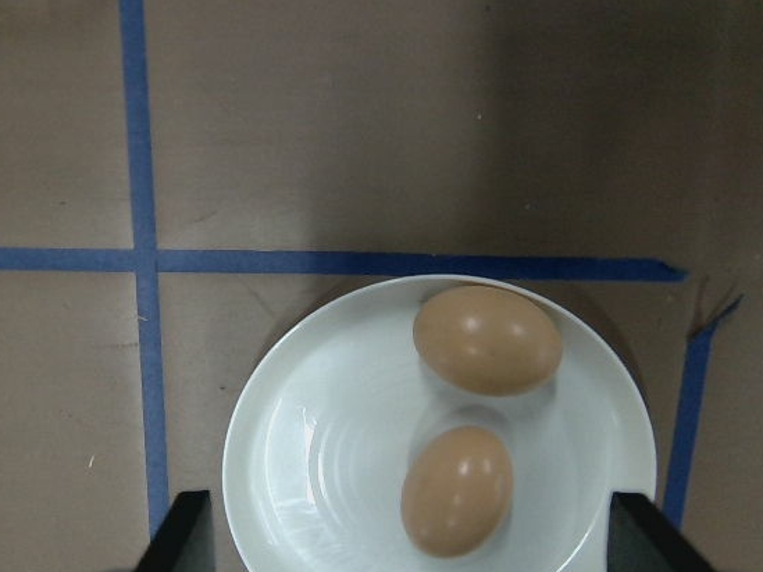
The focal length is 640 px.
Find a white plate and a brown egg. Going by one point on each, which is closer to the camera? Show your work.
White plate: pixel (341, 406), depth ≈ 28.3 cm
Brown egg: pixel (485, 339), depth ≈ 24.0 cm
Comparison: 24.0 < 28.3
Closer to the camera: brown egg
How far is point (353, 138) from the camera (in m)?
0.26
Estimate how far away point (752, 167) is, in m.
0.26
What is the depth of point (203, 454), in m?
0.30
